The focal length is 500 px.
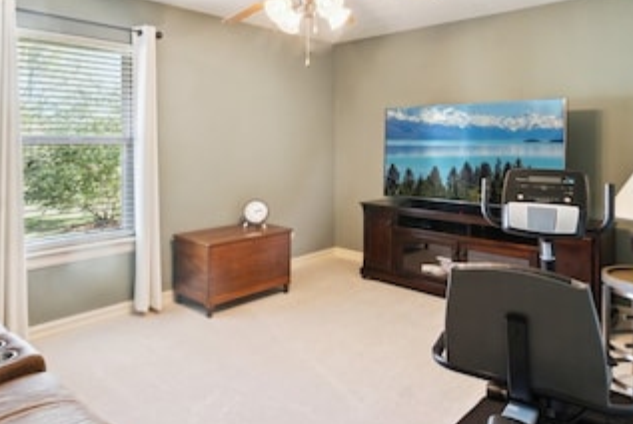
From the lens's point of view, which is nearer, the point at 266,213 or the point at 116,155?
the point at 116,155

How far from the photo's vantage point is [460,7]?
4340 mm

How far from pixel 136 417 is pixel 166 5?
304 centimetres

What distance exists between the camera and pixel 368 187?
5662mm

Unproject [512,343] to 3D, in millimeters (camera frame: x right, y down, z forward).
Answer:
(585, 389, 1776)

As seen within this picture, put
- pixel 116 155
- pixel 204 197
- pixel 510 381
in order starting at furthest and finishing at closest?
pixel 204 197 > pixel 116 155 > pixel 510 381

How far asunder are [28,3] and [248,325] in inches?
108

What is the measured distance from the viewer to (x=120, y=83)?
367 cm

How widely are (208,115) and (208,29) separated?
77 centimetres

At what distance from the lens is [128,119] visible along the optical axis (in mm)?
3759

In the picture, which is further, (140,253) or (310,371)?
(140,253)

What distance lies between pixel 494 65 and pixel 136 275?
3.59 m

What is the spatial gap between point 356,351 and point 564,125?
229cm

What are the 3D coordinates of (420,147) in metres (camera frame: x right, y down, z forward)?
(0.91, -0.64, 4.85)

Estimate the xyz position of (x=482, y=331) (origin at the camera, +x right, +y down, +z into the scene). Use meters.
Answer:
(0.51, 0.37, 1.83)

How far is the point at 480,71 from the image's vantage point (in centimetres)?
476

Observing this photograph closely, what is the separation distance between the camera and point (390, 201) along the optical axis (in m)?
5.23

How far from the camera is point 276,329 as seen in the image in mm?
3732

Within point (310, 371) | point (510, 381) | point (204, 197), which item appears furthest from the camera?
point (204, 197)

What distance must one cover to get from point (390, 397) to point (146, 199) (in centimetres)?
218

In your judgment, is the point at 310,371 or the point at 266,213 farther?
the point at 266,213

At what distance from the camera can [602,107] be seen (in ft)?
14.0

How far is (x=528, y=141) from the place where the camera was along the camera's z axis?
13.9 ft
